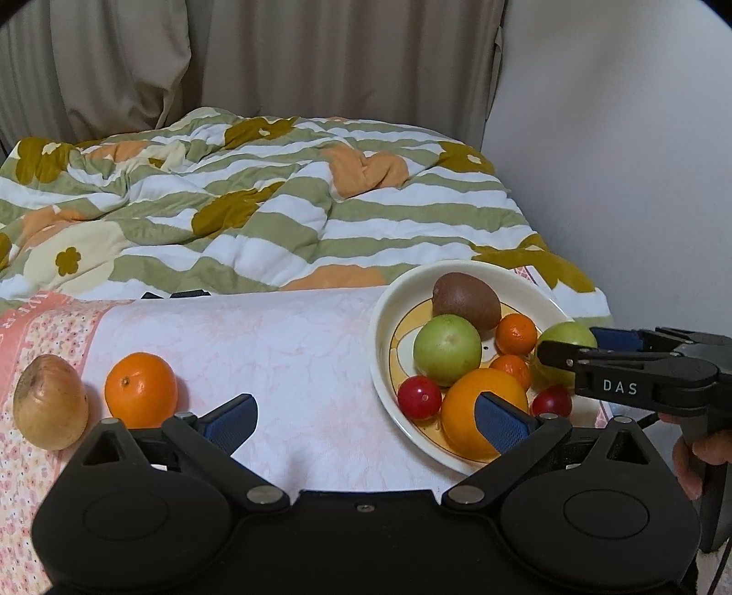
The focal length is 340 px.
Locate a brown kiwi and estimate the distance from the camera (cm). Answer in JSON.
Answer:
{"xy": [466, 299], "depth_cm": 26.6}

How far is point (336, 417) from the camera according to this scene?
237mm

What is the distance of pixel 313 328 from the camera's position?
282 millimetres

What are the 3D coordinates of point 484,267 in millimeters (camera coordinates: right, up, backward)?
(112, 49, -306)

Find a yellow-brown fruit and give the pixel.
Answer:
(50, 408)

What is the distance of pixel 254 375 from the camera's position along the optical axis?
24.9 centimetres

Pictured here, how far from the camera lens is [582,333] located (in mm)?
232

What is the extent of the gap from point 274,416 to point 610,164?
86.1cm

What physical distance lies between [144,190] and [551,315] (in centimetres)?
87.1

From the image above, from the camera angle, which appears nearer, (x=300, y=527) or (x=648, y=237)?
(x=300, y=527)

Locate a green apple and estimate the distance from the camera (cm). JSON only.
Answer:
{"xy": [445, 350], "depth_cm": 22.7}

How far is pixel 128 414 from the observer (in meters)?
0.182

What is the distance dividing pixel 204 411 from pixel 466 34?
139.0 centimetres

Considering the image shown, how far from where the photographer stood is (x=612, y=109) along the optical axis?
1.742 ft

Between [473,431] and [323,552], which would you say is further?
[473,431]

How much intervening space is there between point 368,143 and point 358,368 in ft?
2.842

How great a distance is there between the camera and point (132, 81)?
2.522 ft

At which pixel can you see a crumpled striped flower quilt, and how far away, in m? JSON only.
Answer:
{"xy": [274, 206], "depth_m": 0.607}

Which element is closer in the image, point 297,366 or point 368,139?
point 297,366

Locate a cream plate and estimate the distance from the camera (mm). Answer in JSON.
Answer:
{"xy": [380, 329], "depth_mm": 254}

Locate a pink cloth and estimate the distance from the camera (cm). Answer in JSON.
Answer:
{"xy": [283, 348], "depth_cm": 26.7}

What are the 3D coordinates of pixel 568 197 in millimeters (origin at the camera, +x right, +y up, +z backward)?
(551, 330, -770)

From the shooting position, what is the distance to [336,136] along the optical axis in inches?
36.12
